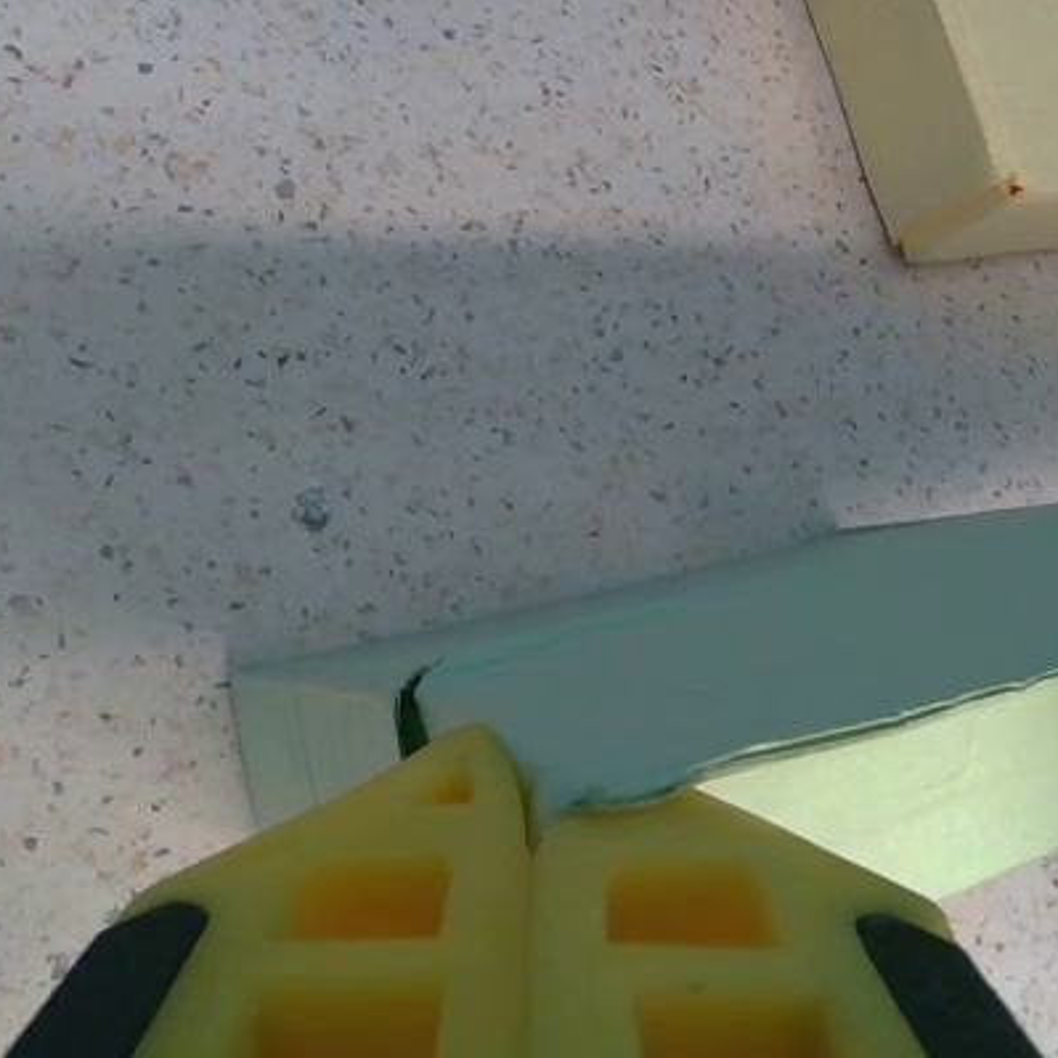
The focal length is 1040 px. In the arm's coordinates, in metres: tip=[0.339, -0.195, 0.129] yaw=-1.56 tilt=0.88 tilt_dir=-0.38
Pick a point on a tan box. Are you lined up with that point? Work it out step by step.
Tan box: at (1056, 49)
Going straight down, the gripper lands at: (328, 782)
Offset right in the image ≈ 0.187 m
Offset up in the image ≈ 0.190 m
Image right, in the arm's axes = (cos(yaw), sin(yaw)) = (cos(-1.56), sin(-1.56)) = (0.011, -1.000)
Image up, in the arm's axes = (-sin(yaw), cos(yaw)) = (1.000, 0.011)
Move = offset right × image right + offset up × image up = 0.187 × (0.011, -1.000) + 0.190 × (1.000, 0.011) = (0.192, -0.185) m
Target = tip + move = (0.339, -0.195) + (0.192, -0.185) = (0.531, -0.380) m
Distance to move = √(0.192² + (-0.185)²) = 0.267 m
Lined up (within 0.02 m)? 0.267 ≥ 0.02, so no
